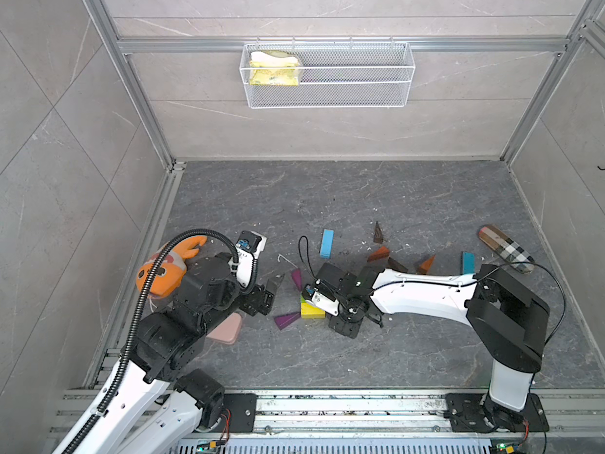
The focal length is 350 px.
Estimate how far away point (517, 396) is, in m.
0.597
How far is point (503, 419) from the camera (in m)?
0.641
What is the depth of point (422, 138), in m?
1.199
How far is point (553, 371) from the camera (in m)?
0.807
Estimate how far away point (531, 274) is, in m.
0.951
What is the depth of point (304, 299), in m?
0.813
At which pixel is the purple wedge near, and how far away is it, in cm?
(283, 321), 85.8 cm
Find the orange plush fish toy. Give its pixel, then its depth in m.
(174, 267), 0.884 m
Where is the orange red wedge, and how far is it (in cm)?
(383, 252), 98.2 cm
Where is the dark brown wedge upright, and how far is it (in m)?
(378, 237), 1.004 m
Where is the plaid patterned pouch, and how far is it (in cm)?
(511, 253), 96.6 cm
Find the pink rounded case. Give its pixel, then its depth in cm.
(228, 332), 83.9 cm
